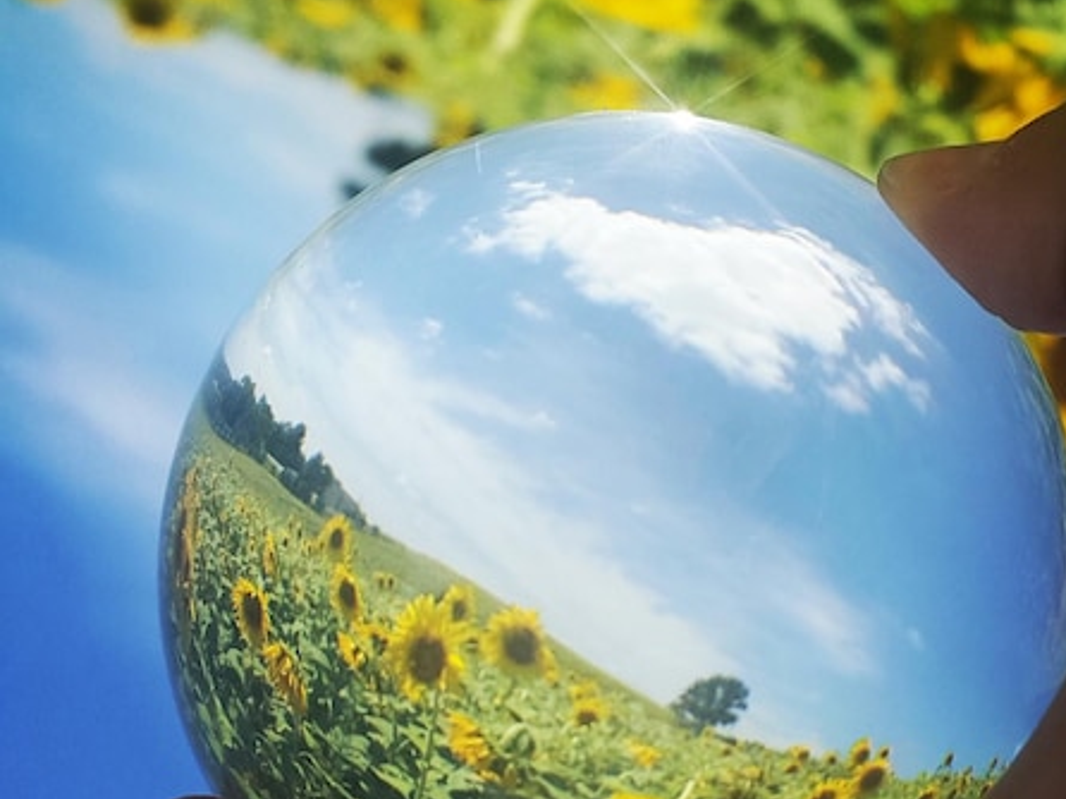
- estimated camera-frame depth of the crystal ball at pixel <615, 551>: 17.2 centimetres
